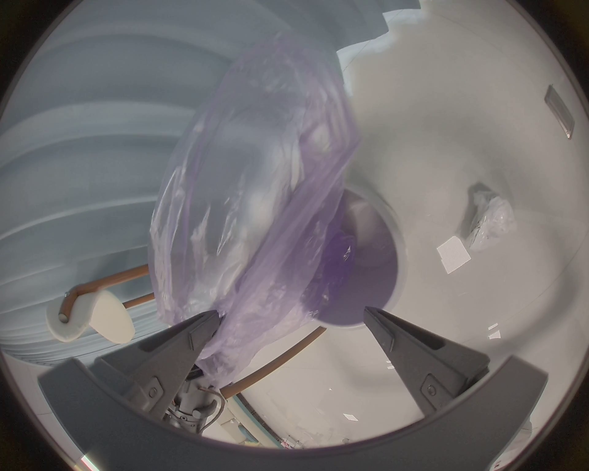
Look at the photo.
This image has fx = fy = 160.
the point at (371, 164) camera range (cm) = 35
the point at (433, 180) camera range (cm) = 27
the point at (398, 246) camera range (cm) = 15
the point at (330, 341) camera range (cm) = 54
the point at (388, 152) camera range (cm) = 32
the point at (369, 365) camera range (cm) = 44
